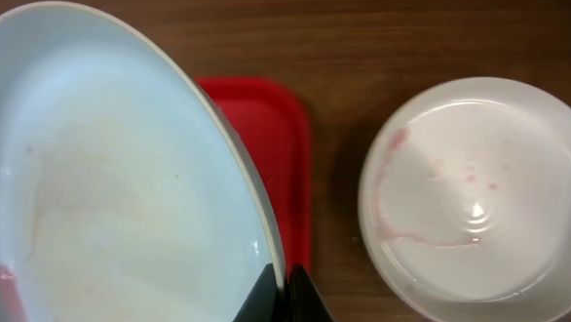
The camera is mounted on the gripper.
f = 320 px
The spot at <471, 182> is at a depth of 245 millimetres.
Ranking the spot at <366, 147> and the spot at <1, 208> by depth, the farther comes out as the spot at <366, 147>.
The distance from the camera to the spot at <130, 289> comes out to 132 millimetres.
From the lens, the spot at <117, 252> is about 132 millimetres away.
